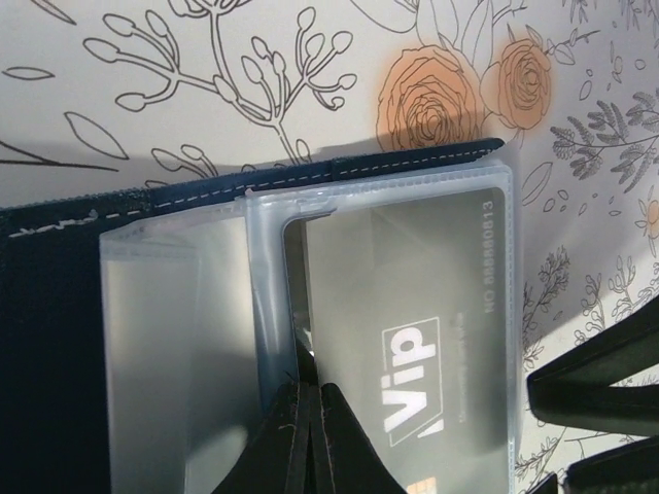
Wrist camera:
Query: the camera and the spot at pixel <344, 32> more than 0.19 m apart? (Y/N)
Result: N
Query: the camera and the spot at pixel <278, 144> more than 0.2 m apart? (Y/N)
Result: N
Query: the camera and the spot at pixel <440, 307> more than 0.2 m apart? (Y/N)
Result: N
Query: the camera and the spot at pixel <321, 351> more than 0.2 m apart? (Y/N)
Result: N
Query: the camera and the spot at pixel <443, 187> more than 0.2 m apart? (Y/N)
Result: N
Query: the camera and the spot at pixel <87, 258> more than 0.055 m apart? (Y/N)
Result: Y
